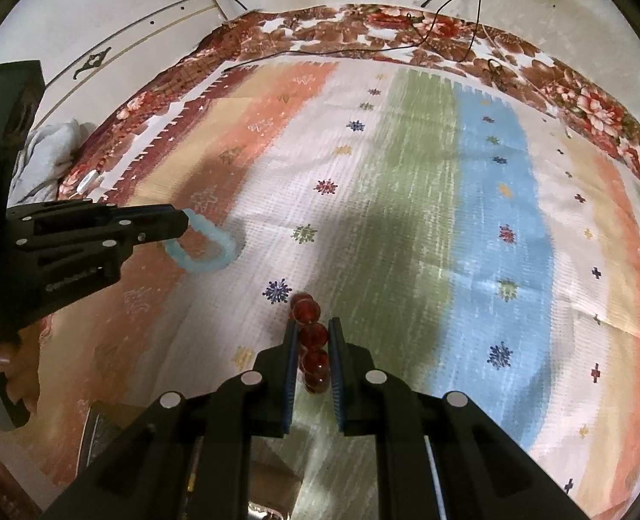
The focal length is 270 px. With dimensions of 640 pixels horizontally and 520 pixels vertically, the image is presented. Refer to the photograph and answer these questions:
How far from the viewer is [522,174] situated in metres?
0.248

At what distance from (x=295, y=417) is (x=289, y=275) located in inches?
4.47

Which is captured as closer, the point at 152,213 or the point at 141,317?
the point at 152,213

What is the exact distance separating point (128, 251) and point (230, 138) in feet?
0.886

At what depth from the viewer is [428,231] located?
0.737 feet

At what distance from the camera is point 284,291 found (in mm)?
210

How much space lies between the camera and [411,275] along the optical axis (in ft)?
0.678

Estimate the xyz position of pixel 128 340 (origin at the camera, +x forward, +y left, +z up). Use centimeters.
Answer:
(19.0, 17.8, -7.5)

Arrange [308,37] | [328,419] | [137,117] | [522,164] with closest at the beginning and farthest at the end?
1. [328,419]
2. [522,164]
3. [137,117]
4. [308,37]

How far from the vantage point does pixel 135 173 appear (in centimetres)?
32.3

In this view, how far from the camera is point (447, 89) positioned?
0.350 meters

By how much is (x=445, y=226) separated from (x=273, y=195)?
0.171 meters

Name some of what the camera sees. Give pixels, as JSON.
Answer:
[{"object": "pale blue bracelet", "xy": [205, 248]}]

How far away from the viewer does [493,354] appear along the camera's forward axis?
0.542 feet

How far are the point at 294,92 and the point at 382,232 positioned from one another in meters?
0.305

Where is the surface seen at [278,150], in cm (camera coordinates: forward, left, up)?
(29.4, 4.9, 13.1)

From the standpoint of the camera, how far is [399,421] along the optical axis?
60 millimetres

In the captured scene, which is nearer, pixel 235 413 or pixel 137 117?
pixel 235 413
